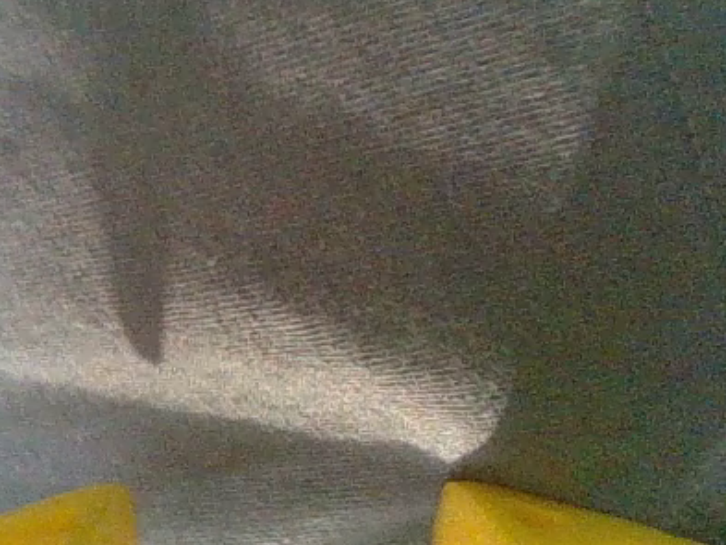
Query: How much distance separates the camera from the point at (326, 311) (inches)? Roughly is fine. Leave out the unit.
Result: 4
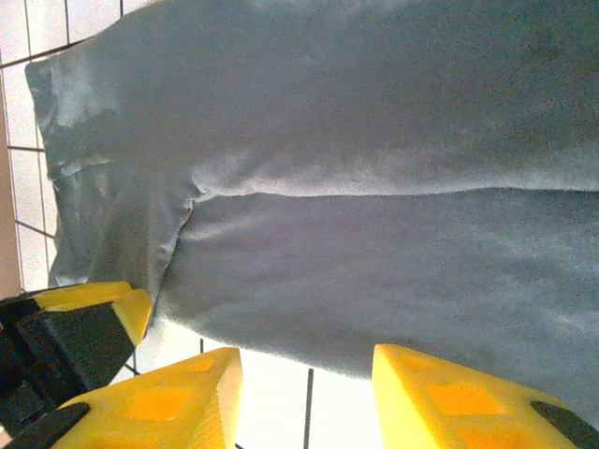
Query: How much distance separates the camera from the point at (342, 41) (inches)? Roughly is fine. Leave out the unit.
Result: 7
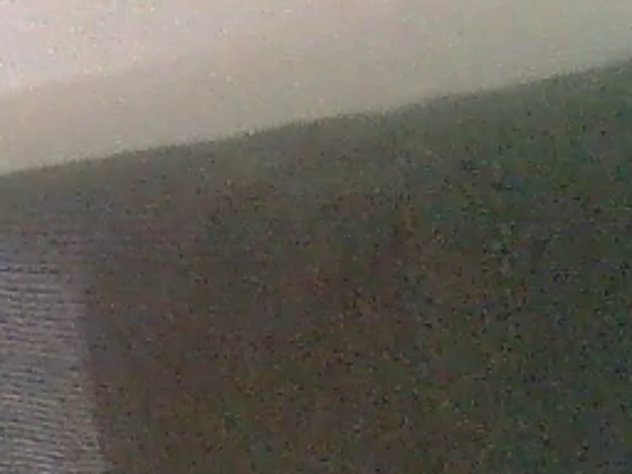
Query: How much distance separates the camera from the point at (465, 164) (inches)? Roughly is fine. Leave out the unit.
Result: 3
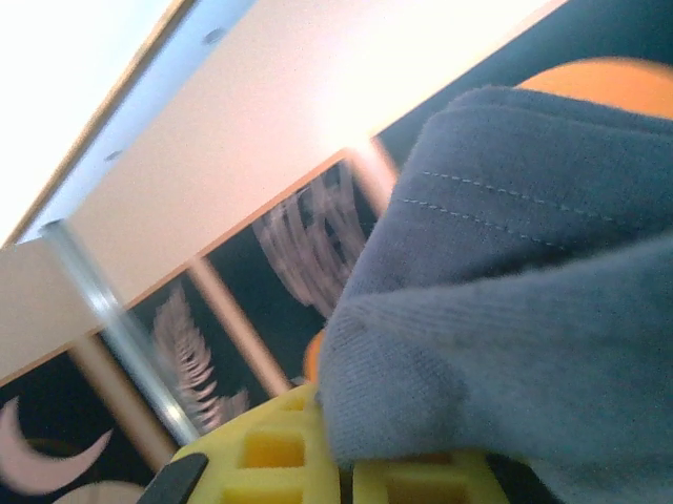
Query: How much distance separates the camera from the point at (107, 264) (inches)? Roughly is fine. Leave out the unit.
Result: 31
